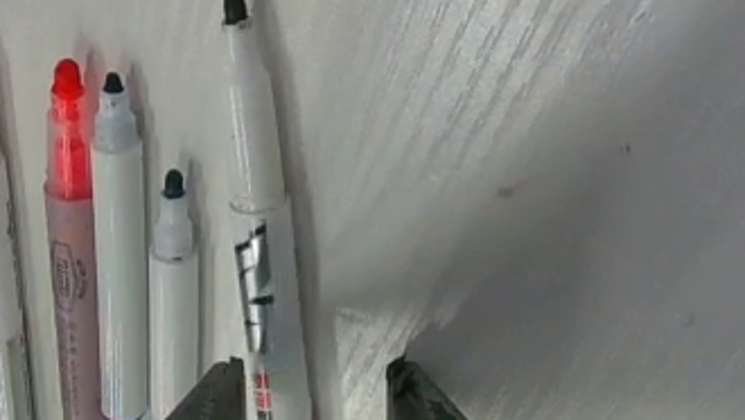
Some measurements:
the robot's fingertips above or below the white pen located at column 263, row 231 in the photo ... below
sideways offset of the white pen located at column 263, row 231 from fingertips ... left: 0.01 m
